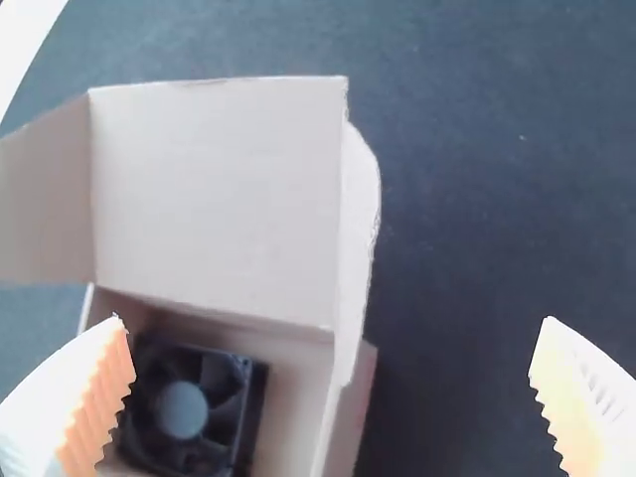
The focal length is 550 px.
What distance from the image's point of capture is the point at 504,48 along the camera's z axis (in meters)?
0.409

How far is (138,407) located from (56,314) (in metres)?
0.144

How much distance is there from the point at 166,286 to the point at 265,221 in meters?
0.078

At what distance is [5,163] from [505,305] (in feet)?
1.064

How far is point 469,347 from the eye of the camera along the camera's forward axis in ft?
1.129

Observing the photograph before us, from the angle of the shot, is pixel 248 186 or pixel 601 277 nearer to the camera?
pixel 248 186

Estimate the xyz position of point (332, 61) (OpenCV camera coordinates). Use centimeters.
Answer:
(0.6, -16.2, 44.6)

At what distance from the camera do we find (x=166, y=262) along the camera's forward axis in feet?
0.979

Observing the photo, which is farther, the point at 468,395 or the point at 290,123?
the point at 468,395

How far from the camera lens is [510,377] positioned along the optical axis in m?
0.331

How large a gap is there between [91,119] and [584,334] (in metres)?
0.344

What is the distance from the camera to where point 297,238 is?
0.267m

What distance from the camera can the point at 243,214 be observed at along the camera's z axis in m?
0.274

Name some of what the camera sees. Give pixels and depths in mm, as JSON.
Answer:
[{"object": "lid", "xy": [215, 194], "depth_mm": 277}, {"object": "fan", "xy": [188, 415], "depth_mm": 345}]

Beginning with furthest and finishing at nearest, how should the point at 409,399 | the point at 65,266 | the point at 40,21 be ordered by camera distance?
the point at 40,21 → the point at 409,399 → the point at 65,266

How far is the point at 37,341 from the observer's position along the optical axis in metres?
0.434

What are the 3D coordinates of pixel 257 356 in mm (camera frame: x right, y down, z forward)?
(-47, 73, 372)

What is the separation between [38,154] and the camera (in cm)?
27.0
